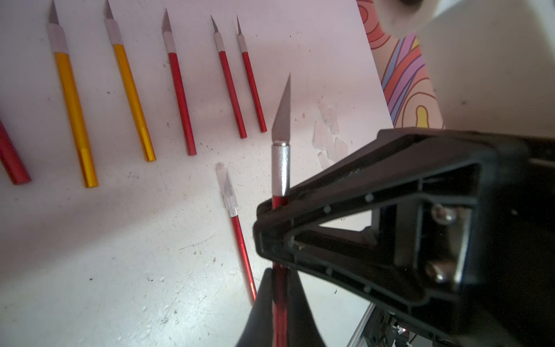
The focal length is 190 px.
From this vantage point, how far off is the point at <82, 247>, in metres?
roughly 0.136 metres
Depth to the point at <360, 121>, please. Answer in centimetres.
roughly 39.7 centimetres
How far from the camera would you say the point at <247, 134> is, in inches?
roughly 9.1 inches
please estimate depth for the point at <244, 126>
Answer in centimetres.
roughly 23.0 centimetres
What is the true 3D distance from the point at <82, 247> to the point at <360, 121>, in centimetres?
roughly 42.7 centimetres
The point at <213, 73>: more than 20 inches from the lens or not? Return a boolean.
false
